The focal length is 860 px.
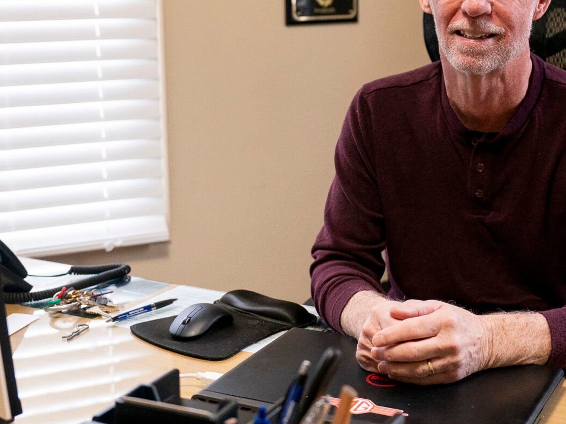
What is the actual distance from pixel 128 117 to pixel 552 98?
1.27 m

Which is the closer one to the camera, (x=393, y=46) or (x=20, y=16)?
(x=20, y=16)

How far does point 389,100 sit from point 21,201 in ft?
3.76

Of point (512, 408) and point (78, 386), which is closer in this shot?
point (512, 408)

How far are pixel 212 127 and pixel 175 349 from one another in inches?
49.9

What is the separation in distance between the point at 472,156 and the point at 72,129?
1.25 meters

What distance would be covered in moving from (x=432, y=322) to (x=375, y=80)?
3.14 feet

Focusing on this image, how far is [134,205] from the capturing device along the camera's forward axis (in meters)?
2.47

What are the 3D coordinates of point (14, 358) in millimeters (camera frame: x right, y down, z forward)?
(-422, 230, 1353)

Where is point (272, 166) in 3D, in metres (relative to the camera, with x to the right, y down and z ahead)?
(-0.03, -0.14, 2.62)

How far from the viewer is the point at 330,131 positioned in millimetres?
2668

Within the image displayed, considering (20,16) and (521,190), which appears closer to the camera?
(521,190)

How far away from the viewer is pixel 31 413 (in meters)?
1.15

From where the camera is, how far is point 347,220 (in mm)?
1621

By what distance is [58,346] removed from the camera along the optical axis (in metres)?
1.37

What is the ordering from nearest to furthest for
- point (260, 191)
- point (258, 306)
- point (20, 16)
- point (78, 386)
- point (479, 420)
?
1. point (479, 420)
2. point (78, 386)
3. point (258, 306)
4. point (20, 16)
5. point (260, 191)

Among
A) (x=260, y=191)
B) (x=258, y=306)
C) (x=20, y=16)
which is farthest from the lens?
(x=260, y=191)

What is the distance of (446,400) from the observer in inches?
42.0

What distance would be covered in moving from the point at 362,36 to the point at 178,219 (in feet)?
2.65

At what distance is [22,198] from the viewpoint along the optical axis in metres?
2.32

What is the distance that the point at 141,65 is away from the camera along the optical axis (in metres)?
2.39

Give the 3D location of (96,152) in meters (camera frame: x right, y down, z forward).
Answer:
(-0.52, -0.17, 2.39)

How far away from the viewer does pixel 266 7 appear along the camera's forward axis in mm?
2504
